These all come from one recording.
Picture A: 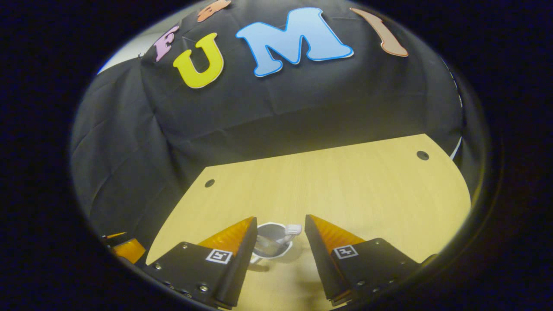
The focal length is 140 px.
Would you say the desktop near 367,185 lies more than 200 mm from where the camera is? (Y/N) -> Y
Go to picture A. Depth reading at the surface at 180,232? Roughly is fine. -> around 345 mm
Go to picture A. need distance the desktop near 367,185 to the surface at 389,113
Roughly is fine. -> around 318 mm
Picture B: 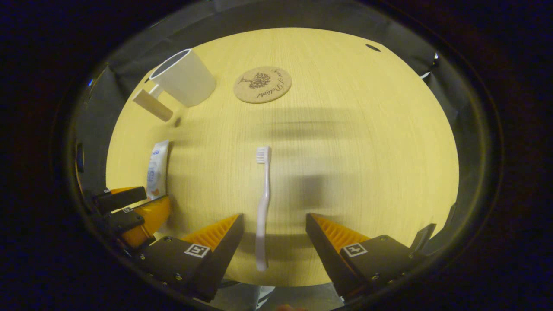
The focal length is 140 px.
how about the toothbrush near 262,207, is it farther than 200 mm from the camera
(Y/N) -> N
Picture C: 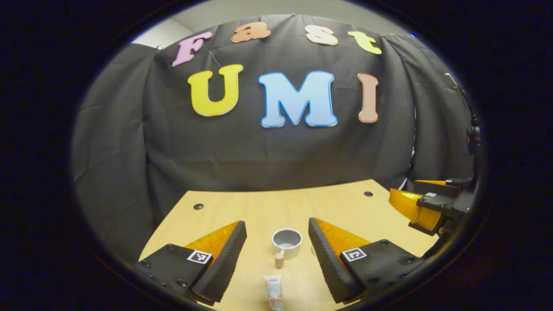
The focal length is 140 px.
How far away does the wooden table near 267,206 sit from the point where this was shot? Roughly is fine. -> around 594 mm
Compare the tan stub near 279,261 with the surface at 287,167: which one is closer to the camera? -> the tan stub near 279,261
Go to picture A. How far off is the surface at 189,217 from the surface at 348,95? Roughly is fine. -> around 750 mm
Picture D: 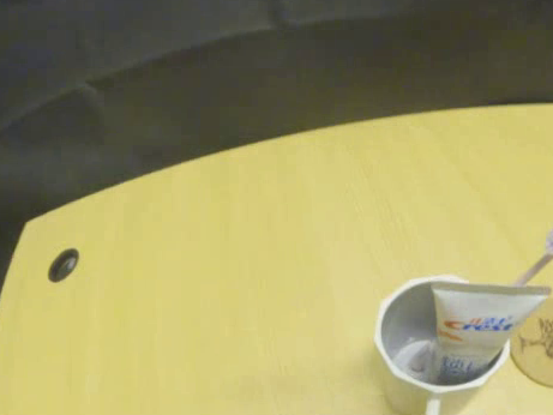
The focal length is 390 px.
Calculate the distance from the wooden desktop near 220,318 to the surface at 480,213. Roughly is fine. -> around 341 mm
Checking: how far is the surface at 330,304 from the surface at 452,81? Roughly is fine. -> around 504 mm
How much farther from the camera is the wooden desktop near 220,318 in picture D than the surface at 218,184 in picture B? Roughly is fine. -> 243 mm
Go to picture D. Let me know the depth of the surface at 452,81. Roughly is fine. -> around 605 mm
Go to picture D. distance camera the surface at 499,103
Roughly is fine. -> around 630 mm
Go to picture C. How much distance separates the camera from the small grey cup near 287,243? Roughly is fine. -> around 352 mm
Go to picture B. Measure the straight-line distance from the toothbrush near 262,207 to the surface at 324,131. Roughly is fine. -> around 122 mm
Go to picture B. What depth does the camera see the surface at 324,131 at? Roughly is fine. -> around 156 mm
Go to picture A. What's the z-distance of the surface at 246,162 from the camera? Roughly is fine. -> around 656 mm
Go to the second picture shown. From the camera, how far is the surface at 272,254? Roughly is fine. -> around 130 mm
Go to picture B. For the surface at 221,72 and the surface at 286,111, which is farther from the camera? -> the surface at 221,72
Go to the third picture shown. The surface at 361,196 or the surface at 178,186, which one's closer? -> the surface at 361,196
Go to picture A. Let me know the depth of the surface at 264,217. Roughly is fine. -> around 341 mm
